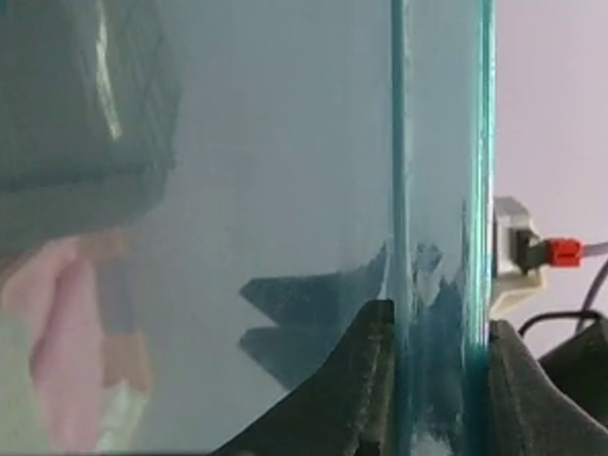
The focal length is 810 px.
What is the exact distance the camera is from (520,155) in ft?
2.77

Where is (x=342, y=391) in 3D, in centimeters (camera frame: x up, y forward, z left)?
(-2.0, 10.1, -0.5)

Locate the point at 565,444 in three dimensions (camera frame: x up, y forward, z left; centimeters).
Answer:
(-2.3, 8.2, -2.8)

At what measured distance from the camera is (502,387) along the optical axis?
102 mm

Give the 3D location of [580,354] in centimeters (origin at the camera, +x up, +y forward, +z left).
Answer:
(-7.6, 46.4, -16.6)

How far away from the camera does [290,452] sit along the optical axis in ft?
0.27

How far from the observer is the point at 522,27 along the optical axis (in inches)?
31.20

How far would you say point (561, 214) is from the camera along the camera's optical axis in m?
0.87

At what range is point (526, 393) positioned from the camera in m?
0.10

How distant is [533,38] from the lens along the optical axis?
79.6 centimetres

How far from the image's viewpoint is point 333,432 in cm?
8.8

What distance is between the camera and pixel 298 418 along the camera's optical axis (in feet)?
0.31
